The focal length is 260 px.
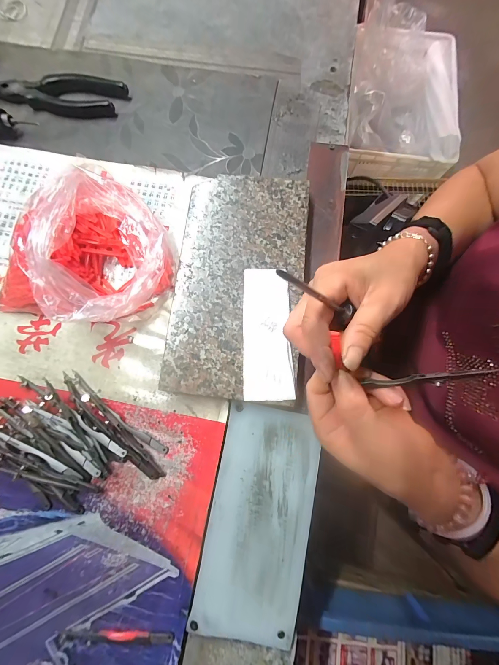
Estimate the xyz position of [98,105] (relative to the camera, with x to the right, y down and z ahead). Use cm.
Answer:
(-19.1, -29.0, 32.5)

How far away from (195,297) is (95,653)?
333mm

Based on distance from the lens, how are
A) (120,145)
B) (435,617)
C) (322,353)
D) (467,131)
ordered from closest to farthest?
1. (322,353)
2. (120,145)
3. (435,617)
4. (467,131)

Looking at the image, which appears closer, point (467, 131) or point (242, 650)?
point (242, 650)

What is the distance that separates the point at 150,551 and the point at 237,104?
518mm

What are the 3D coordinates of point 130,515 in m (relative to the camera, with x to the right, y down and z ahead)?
(-0.115, 0.177, 0.261)

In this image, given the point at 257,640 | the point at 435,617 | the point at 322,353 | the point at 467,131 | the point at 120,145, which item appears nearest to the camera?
the point at 322,353

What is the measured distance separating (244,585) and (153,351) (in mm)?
235

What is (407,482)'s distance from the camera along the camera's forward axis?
0.637ft

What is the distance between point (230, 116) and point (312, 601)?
64.6cm

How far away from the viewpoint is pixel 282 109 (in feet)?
1.08

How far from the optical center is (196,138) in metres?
0.33

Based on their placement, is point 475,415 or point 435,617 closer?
point 475,415

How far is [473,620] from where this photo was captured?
366 millimetres

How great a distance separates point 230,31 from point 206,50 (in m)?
0.04

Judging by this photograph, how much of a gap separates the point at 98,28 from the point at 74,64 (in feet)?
0.23

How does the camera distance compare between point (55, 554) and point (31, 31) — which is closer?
point (55, 554)

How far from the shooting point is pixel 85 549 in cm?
25.7

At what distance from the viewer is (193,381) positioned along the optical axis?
0.26 m

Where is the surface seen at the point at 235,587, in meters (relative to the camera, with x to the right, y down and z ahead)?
(-0.013, 0.231, 0.246)

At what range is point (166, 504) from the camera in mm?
261

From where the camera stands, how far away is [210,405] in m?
0.28

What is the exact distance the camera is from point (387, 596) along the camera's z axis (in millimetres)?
394
